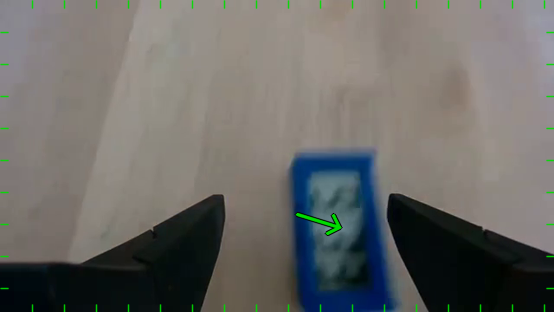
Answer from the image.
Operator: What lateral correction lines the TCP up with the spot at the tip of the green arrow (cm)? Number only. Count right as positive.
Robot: 1.5
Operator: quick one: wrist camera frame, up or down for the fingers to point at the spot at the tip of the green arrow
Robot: down
